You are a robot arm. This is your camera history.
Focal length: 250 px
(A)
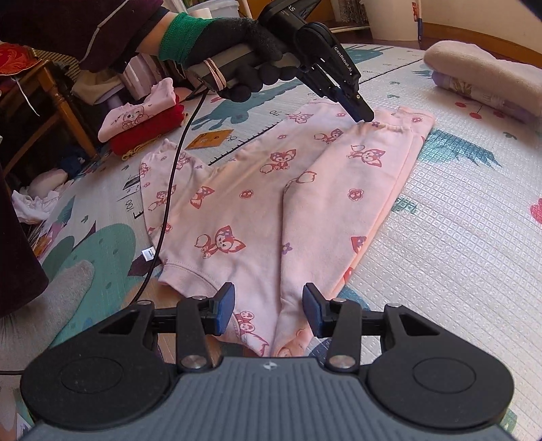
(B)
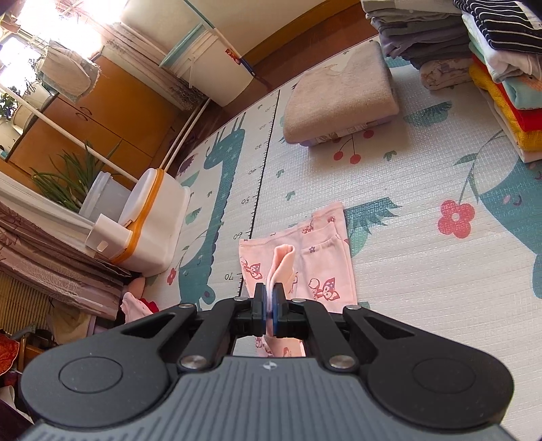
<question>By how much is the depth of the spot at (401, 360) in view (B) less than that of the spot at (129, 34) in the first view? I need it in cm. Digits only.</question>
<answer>16.0</answer>
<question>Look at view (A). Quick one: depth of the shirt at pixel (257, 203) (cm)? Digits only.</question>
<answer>26.3</answer>
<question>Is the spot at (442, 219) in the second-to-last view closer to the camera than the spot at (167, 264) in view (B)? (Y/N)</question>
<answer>Y</answer>
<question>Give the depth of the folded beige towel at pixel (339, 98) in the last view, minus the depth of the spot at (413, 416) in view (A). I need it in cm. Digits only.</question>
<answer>38.1</answer>
